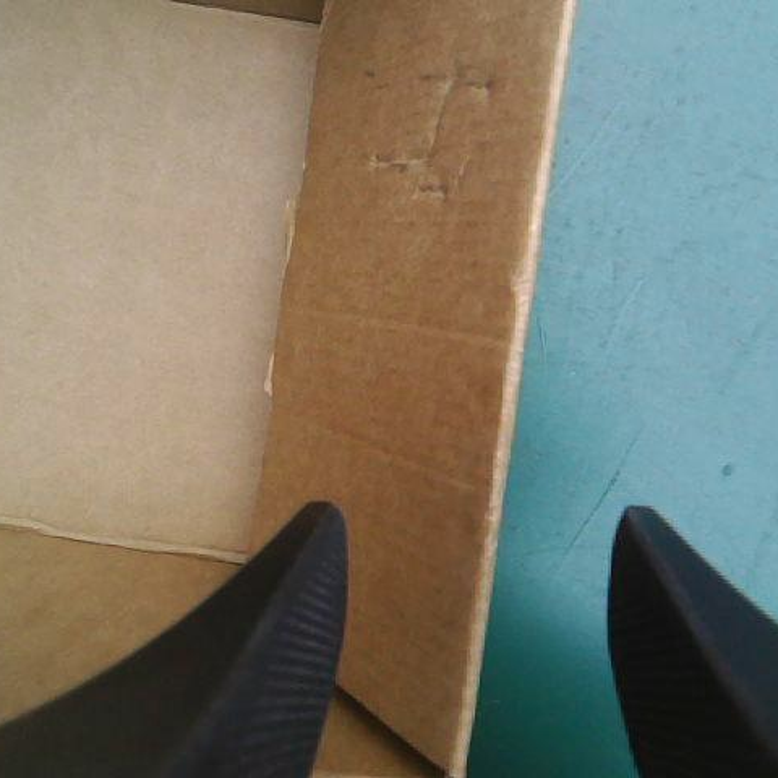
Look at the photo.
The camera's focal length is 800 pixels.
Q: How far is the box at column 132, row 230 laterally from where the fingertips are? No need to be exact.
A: 11 cm left
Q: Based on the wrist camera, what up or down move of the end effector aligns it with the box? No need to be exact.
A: 2 cm up
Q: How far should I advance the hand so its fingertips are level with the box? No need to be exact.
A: 15 cm
